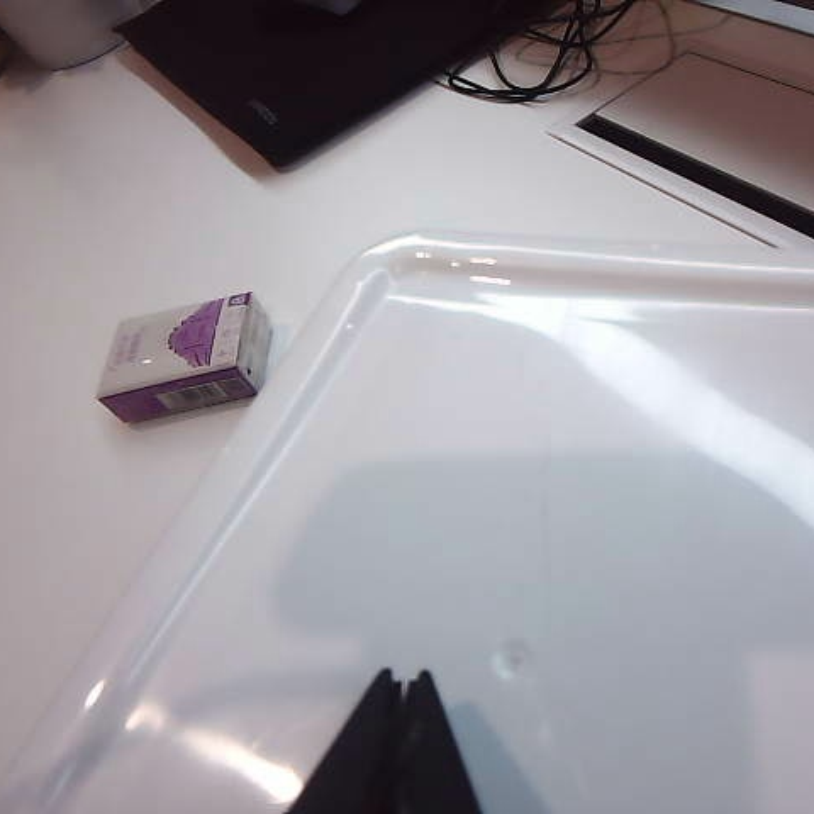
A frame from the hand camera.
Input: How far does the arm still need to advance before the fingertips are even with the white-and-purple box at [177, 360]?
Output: approx. 271 mm
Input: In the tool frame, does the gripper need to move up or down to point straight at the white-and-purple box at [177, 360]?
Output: down
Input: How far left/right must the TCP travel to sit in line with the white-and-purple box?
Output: left 146 mm
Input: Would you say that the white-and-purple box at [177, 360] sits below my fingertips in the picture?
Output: no
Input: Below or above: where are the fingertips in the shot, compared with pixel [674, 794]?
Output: above
